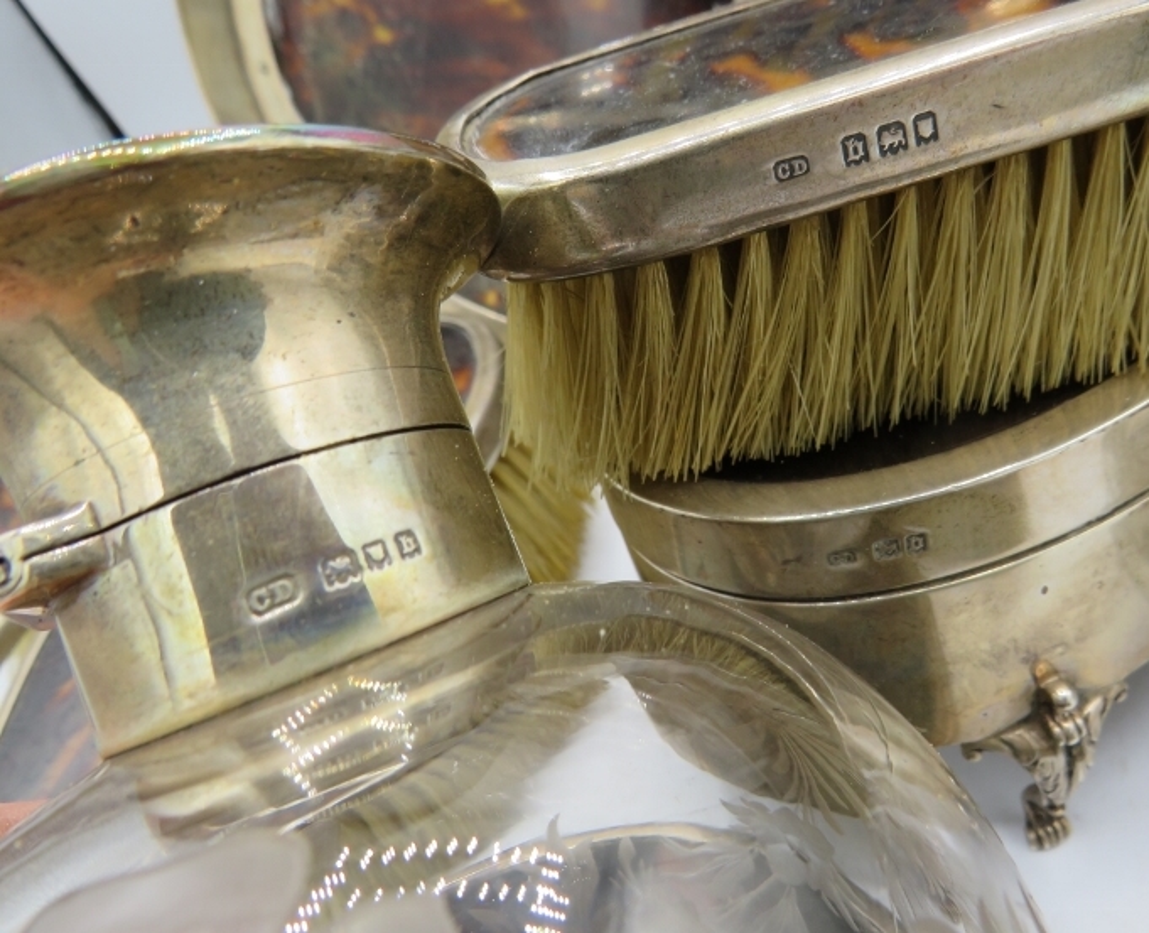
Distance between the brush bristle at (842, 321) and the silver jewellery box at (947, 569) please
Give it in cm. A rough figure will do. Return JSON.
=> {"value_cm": 3}
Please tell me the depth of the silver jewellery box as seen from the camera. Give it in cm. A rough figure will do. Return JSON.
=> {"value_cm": 15}
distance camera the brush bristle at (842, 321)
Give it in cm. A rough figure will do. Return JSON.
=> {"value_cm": 16}
